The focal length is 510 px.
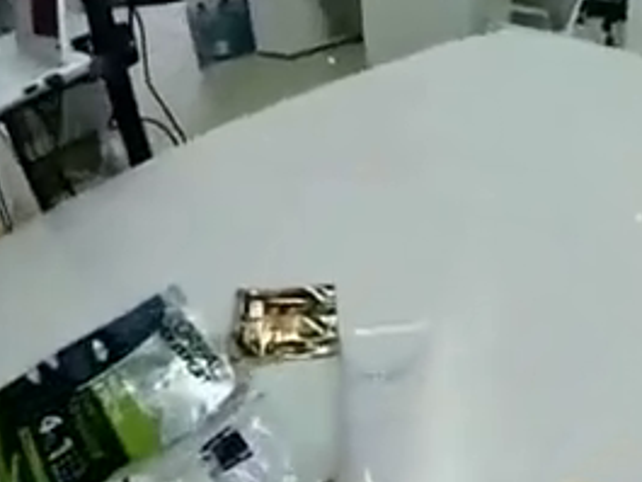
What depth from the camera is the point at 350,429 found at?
22.6cm

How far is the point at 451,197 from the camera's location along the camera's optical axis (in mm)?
402

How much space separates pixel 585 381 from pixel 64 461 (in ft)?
0.92

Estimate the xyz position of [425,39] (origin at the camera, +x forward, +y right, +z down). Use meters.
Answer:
(2.598, 0.565, -1.102)

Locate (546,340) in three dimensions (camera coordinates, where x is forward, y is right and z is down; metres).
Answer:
(0.265, 0.127, 0.055)

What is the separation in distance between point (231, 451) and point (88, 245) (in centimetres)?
25.9

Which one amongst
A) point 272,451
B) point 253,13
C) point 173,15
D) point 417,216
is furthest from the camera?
point 253,13

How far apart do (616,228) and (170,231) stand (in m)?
0.35

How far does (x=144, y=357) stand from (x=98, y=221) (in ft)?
0.68

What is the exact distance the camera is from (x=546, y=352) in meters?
0.26

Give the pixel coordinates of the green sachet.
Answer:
(102, 396)

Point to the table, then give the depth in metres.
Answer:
[638, 248], 0.320 metres

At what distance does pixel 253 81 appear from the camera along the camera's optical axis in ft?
10.78

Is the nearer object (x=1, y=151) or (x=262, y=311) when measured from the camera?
(x=262, y=311)

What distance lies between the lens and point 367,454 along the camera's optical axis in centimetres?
20.9

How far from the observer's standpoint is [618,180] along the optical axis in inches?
15.71

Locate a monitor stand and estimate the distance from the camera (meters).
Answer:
[119,93], 0.637 meters

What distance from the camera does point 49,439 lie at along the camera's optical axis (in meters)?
0.24

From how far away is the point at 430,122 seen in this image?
21.08 inches

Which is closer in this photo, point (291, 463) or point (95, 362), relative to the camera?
point (291, 463)
